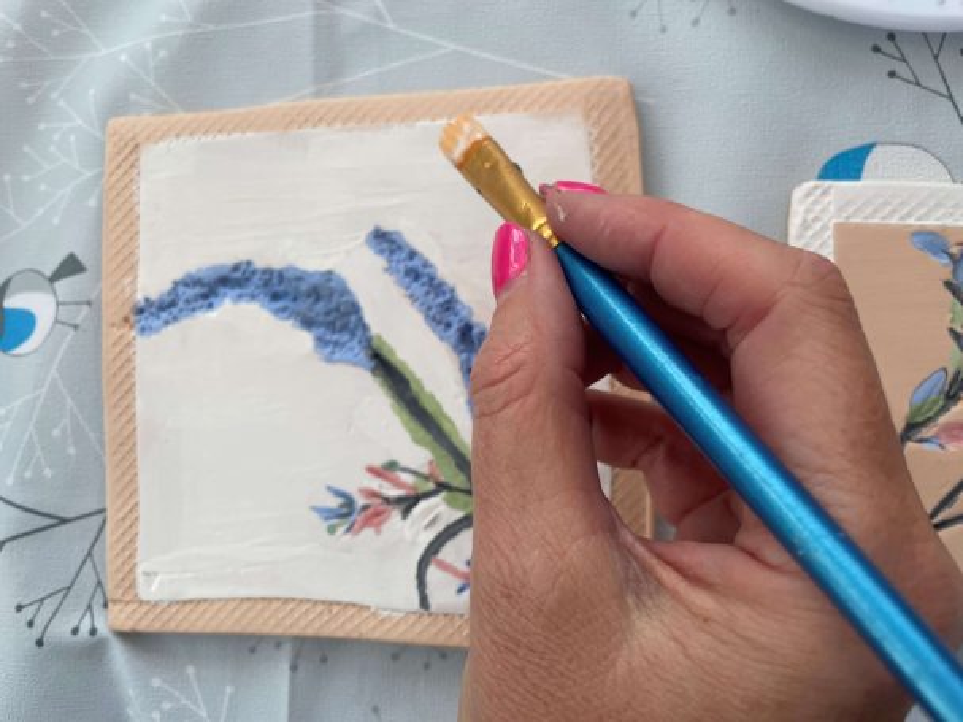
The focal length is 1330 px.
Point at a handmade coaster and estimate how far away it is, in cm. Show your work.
Pixel: (313, 356)
Edges: (208, 627), (408, 99)
Span in pixels = √((408 − 208)² + (627 − 99)²) = 565 px
Real span ≈ 11.7 cm
Distance from the camera = focal length × real span ÷ span in pixels = 1330 × 11.7 ÷ 565 = 27.5 cm
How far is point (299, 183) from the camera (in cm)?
27.7
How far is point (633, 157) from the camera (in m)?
0.268
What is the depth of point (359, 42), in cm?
28.3
